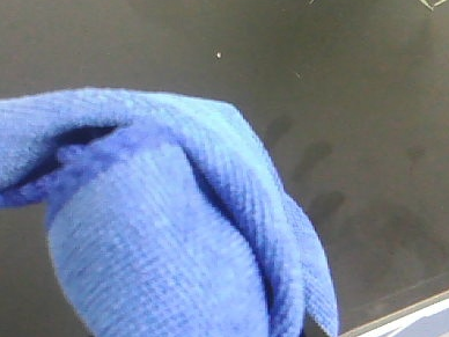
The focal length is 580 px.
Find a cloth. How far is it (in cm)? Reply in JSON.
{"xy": [191, 266], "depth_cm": 8.1}
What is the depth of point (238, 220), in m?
0.09
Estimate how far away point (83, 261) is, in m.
0.08
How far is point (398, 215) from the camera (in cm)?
37.7
